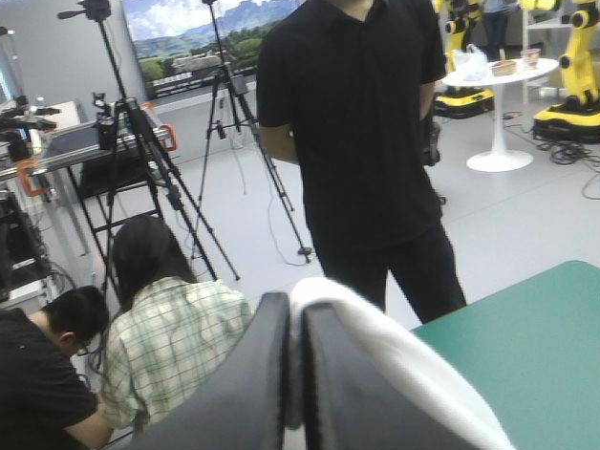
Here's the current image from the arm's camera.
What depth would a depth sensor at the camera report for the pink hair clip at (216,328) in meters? pink hair clip not found
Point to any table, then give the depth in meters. (537,330), 0.91m
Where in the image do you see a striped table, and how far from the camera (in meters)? not in this picture
